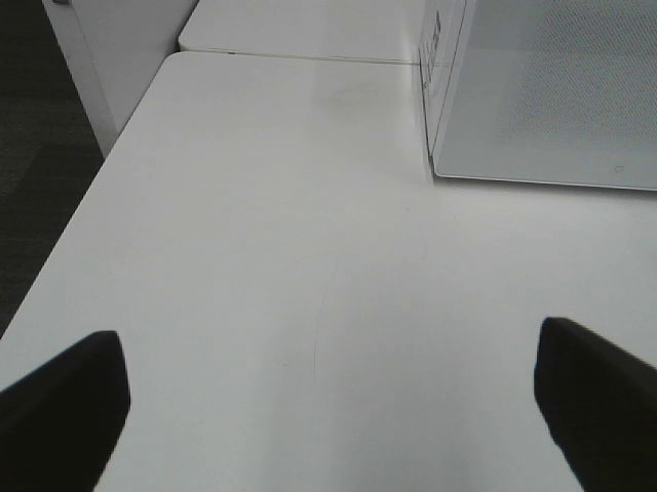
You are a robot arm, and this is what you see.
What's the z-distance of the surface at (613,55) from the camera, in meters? About 0.413m
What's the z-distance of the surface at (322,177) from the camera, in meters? About 0.538m
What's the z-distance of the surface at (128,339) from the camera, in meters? About 0.402m
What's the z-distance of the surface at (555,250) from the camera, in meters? About 0.476m
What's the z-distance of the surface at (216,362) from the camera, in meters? About 0.391m
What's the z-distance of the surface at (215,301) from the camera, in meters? About 0.428m
